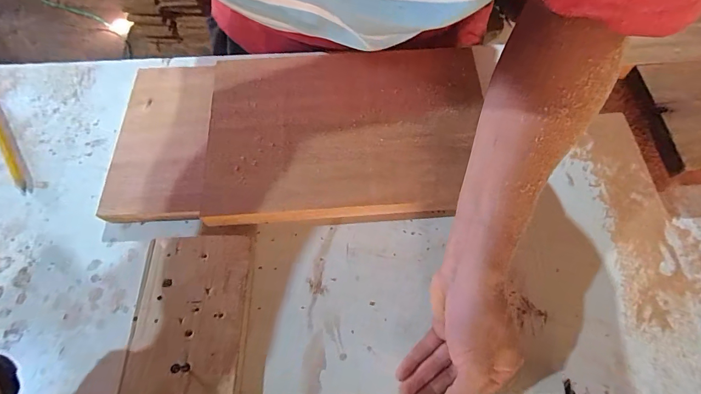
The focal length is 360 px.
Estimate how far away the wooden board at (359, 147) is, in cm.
40.2
